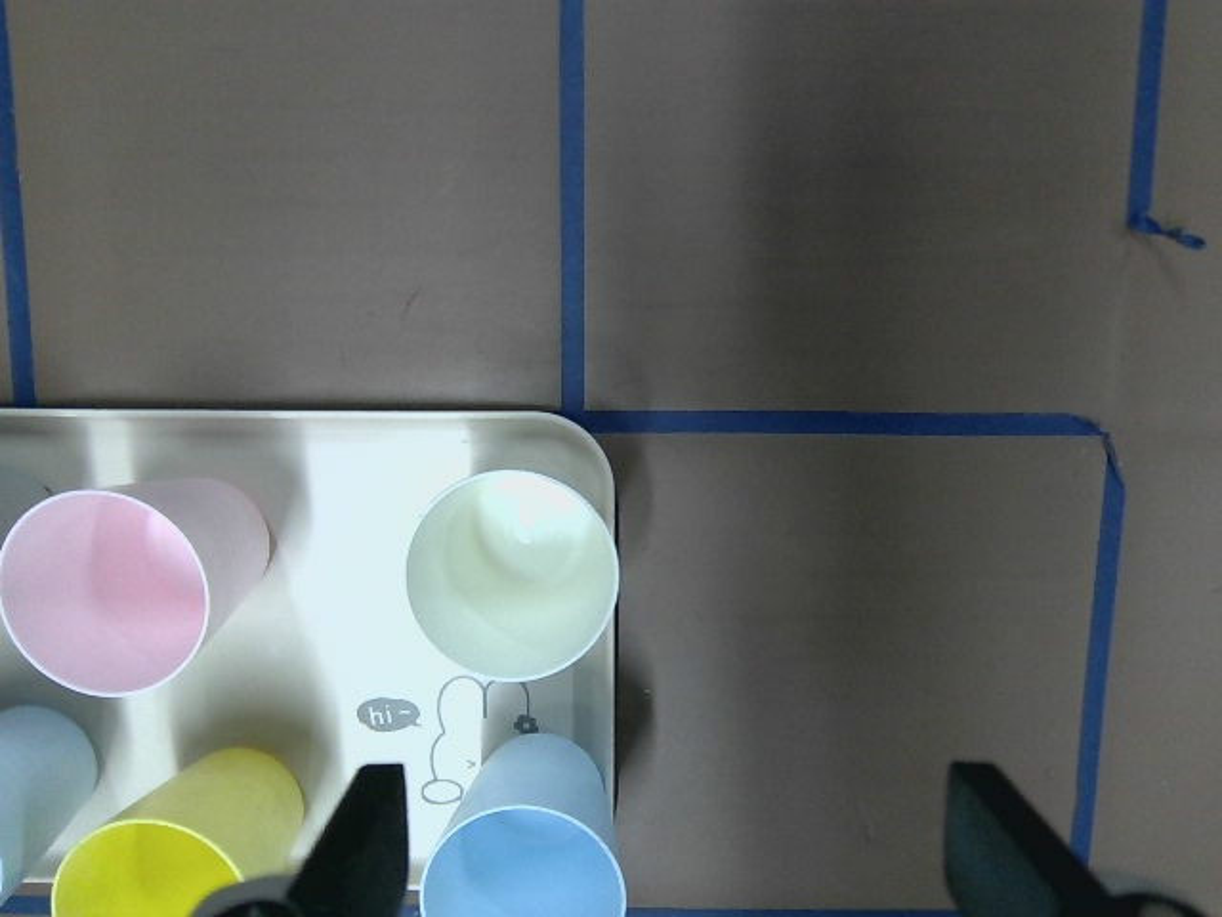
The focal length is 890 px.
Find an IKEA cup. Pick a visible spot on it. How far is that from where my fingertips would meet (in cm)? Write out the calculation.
Where the fingertips would meet: pixel (684, 779), depth: about 16.0 cm
IKEA cup: pixel (527, 841), depth: about 40.8 cm
Ahead = object depth - fingertip depth = 40.8 - 16.0 = 24.8 cm
Right of the fingertips: about -5.3 cm
Down from the fingertips: about 11.7 cm
Total distance = sqrt(ahead^2 + right^2 + down^2) = sqrt(24.8^2 + (-5.3)^2 + 11.7^2) = 27.9 cm
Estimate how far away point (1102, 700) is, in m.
0.406
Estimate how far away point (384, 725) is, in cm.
40.7
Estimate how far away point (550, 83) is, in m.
0.365
